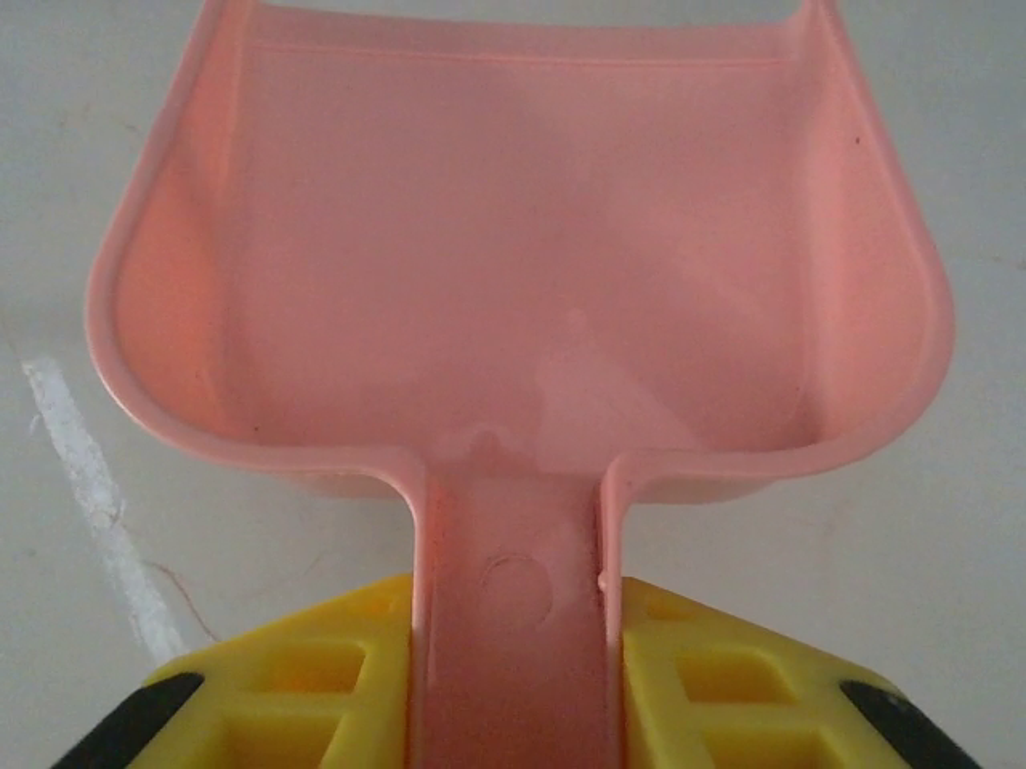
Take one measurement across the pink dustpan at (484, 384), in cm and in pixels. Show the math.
Actual size ~ 11.8 cm
Edge pixels: (106, 384), (938, 384)
Apparent size = 938 - 106 = 832 px
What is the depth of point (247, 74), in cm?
13.8
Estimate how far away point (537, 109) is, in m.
0.144
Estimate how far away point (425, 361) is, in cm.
12.4
